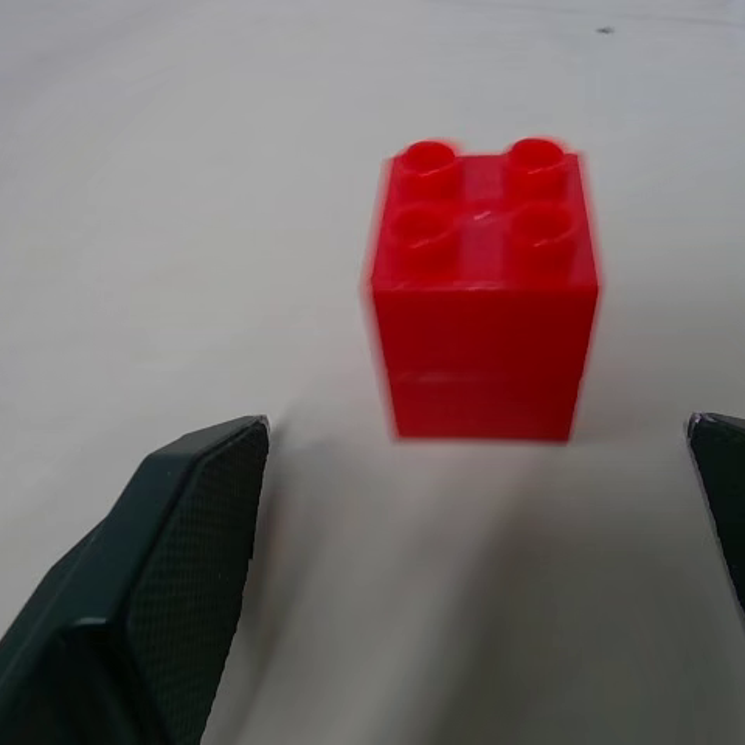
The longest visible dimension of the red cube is 45 mm.
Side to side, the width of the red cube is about 29 mm.
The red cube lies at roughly 77 mm from the camera.
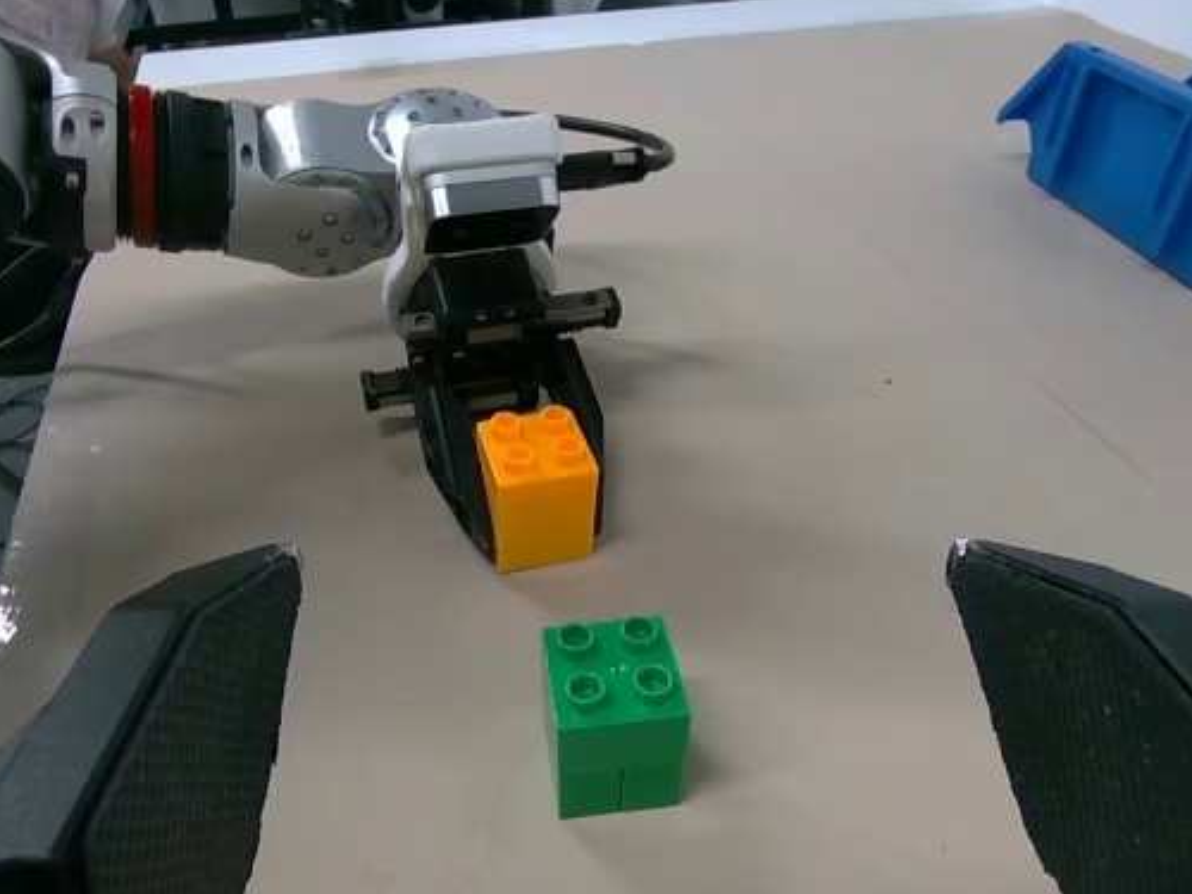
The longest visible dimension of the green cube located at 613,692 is 50 mm.
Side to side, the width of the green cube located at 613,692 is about 32 mm.
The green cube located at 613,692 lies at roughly 218 mm from the camera.
